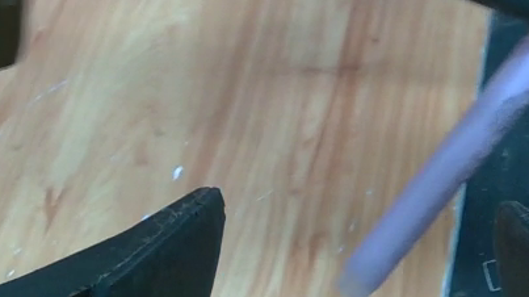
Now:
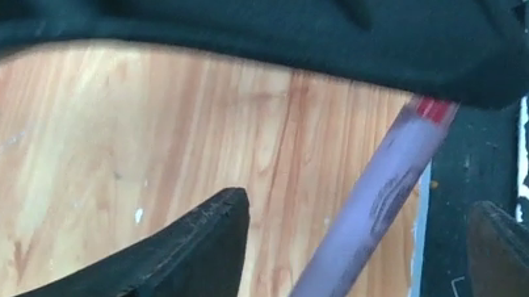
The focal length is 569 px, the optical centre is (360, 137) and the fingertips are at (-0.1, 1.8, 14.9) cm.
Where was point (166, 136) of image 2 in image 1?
[211, 98]
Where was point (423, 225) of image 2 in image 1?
[461, 206]
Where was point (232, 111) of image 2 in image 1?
[281, 81]
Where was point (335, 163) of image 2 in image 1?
[380, 138]
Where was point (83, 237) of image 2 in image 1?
[117, 189]
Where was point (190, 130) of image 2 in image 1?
[237, 96]
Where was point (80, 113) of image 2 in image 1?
[124, 70]
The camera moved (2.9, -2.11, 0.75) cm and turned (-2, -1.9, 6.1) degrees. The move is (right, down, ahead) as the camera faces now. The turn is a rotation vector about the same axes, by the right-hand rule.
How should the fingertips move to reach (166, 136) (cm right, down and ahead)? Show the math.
Match in image 1: (211, 98)
Lens distortion: small
With the camera's turn undone = (211, 98) rotated by (2, 1.9, -6.1) degrees = (226, 93)
Shift in x = 226 - 166 = 60 px
Pixels from centre = 226 - 360 = -134 px
Depth = (focal length * move right - pixels from centre * move ahead) / shift = (569 * 2.9 - (-134) * 0.75) / 60 = (1650.1 - (-100.5)) / 60 = 1750.6 / 60 = 29.2 cm
Right of the camera = (x - centre x) * depth / focal length = (166 - 360) * 29.2 / 569 = -10.0 cm
Down from the camera = (y - centre y) * depth / focal length = (136 - 137) * 29.2 / 569 = -0.1 cm
From the fingertips = (right, down, depth) - fingertips = (-10.0, -0.1, 29.2) - (-0.1, 1.8, 14.9) = (-9.9, -1.9, 14.3) cm
Is that point where the fingertips would close? no
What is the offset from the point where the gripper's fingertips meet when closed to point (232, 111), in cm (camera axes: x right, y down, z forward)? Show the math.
Match in image 1: (281, 81)
Lens distortion: small
With the camera's turn undone = (281, 81) rotated by (2, 1.9, -6.1) degrees = (293, 69)
Shift in x = 293 - 232 = 61 px
Pixels from centre = 293 - 360 = -67 px
Depth = (focal length * move right - pixels from centre * move ahead) / shift = (569 * 2.9 - (-67) * 0.75) / 61 = (1650.1 - (-50.25)) / 61 = 1700.35 / 61 = 27.9 cm
Right of the camera = (x - centre x) * depth / focal length = (232 - 360) * 27.9 / 569 = -6.3 cm
Down from the camera = (y - centre y) * depth / focal length = (111 - 137) * 27.9 / 569 = -1.3 cm
From the fingertips = (right, down, depth) - fingertips = (-6.3, -1.3, 27.9) - (-0.1, 1.8, 14.9) = (-6.2, -3.1, 13.0) cm
Is that point where the fingertips would close? no
